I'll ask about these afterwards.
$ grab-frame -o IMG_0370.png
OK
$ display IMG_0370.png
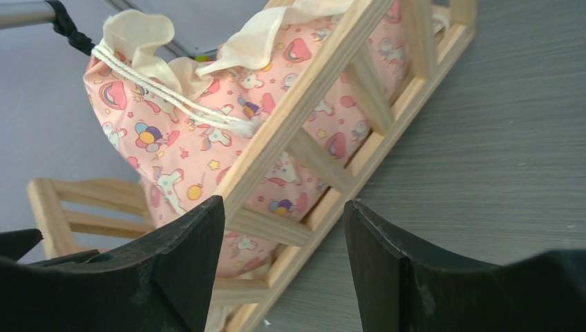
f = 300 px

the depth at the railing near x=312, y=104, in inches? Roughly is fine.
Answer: 10 inches
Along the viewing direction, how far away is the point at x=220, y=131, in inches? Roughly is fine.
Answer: 13 inches
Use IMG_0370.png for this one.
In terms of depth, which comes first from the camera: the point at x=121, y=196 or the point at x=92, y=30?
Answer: The point at x=121, y=196
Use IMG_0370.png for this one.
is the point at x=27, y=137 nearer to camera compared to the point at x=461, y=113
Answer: No
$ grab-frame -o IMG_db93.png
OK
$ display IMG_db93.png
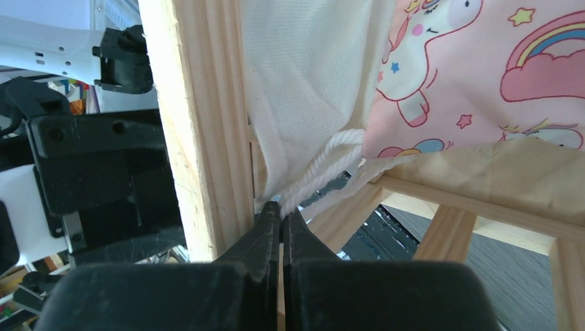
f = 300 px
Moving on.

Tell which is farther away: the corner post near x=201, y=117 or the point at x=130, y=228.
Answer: The point at x=130, y=228
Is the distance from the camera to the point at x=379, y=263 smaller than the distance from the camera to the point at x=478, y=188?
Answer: Yes
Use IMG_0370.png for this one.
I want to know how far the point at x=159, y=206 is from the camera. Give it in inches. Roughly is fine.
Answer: 13 inches
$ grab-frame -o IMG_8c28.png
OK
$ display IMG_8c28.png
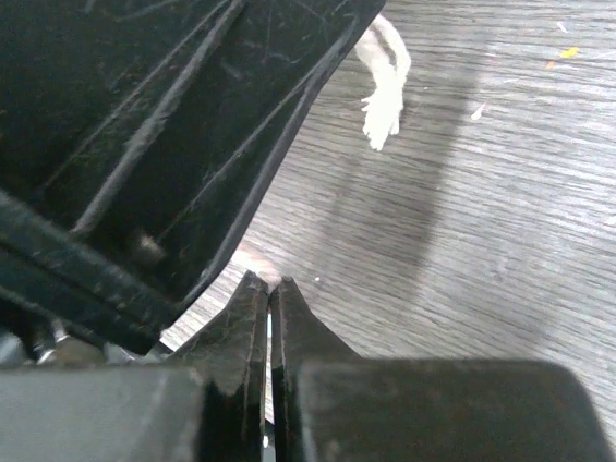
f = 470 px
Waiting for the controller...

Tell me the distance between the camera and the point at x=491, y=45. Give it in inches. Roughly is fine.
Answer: 6 inches
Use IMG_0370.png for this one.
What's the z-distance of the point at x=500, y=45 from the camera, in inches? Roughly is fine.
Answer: 18 inches
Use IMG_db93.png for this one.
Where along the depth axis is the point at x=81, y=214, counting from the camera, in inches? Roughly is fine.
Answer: 8 inches
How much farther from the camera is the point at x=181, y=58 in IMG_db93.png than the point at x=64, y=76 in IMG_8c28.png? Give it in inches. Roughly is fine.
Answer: 1 inch
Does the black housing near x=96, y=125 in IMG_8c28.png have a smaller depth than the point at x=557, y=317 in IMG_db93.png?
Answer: Yes
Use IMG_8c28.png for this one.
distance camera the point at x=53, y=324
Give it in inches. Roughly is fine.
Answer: 3 inches
